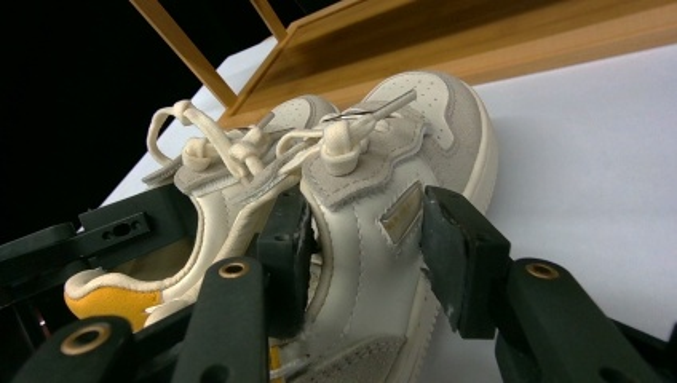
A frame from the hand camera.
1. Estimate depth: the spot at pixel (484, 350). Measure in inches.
4.9 in
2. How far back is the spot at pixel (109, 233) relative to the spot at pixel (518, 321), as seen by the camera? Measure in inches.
1.6 in
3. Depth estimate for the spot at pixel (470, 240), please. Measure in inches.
2.8 in
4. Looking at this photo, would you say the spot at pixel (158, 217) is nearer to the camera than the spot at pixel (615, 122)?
yes
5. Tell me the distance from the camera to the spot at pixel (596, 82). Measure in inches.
6.9 in
